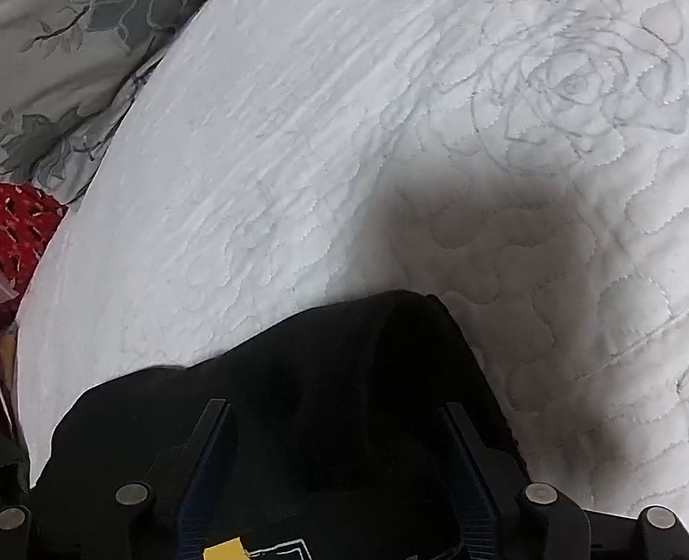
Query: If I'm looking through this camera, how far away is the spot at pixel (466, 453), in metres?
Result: 0.092 m
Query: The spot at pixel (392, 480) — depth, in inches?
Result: 5.8 in
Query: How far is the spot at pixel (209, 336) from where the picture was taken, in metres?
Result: 0.240 m
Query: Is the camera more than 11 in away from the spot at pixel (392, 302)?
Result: no
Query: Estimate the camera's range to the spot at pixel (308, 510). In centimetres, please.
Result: 17.5 cm
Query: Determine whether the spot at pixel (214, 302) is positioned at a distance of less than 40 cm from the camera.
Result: yes
